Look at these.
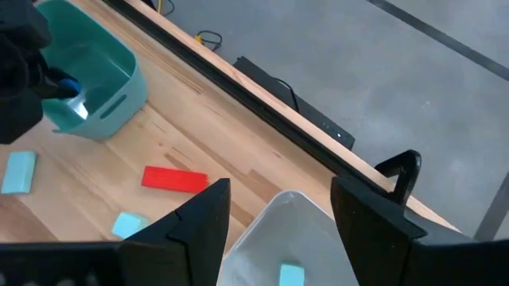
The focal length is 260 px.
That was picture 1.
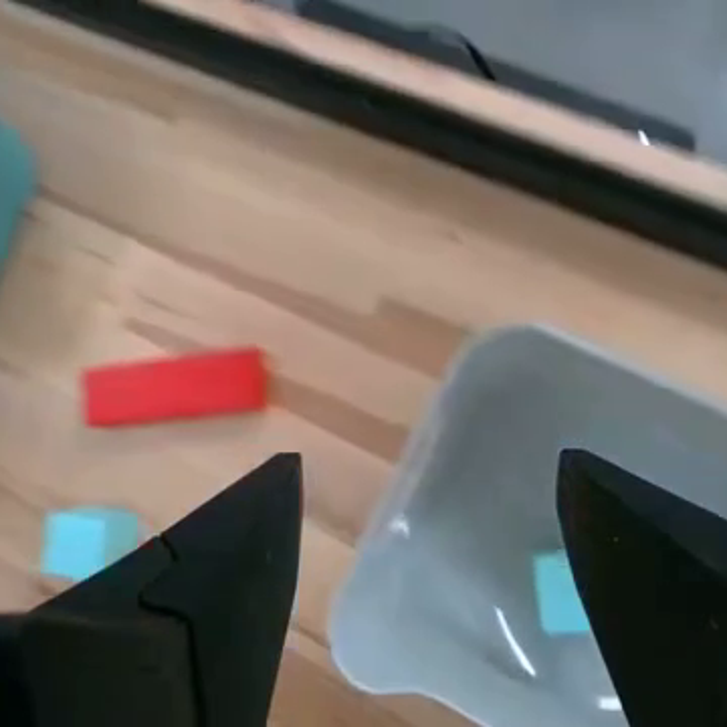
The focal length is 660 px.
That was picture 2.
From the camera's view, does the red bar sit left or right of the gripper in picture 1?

left

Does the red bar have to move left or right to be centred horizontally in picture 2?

right

